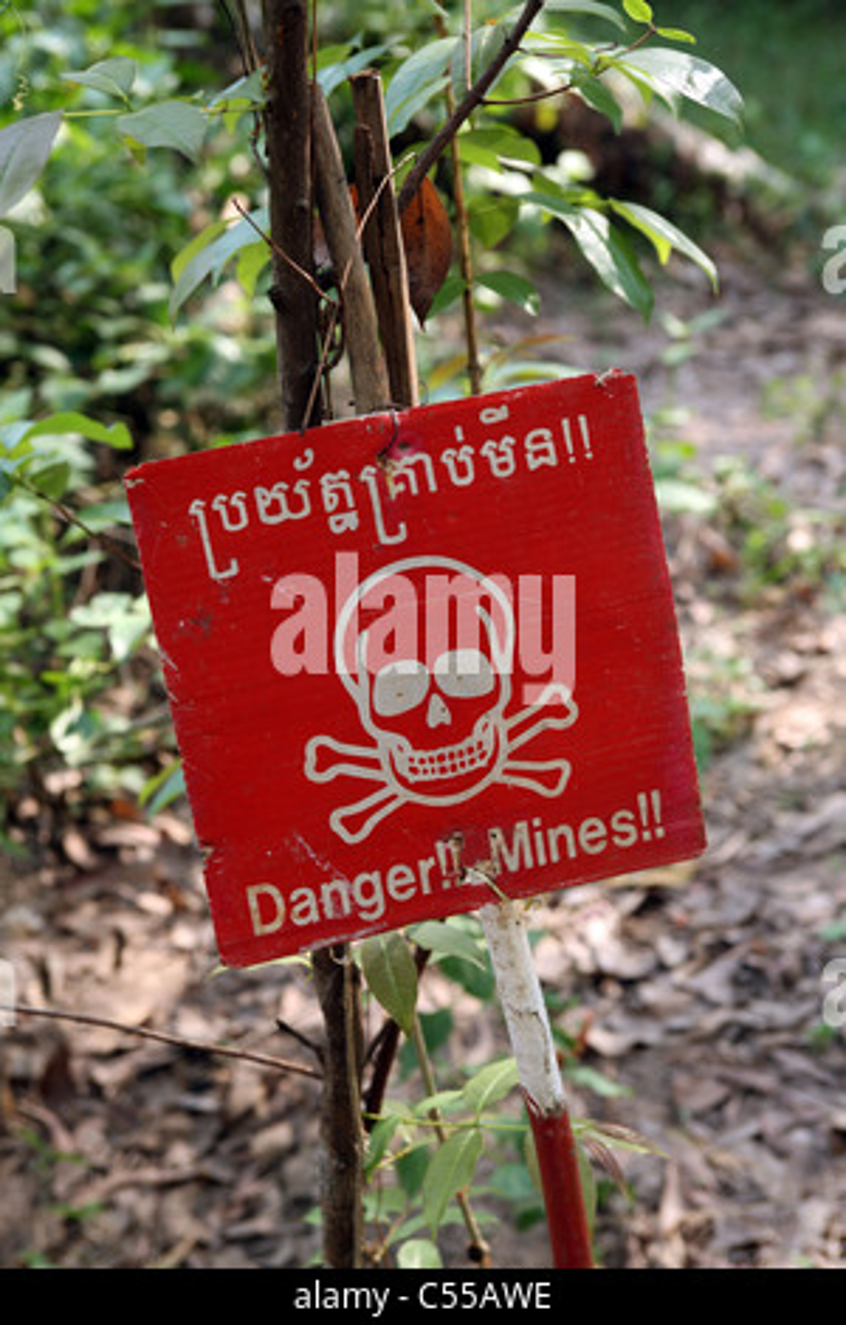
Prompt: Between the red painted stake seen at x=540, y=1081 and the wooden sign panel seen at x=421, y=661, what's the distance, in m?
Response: 0.36

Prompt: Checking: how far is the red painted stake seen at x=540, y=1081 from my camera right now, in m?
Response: 1.55

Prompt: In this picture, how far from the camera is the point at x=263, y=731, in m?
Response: 1.46

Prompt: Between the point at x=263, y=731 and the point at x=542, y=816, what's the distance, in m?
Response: 0.22

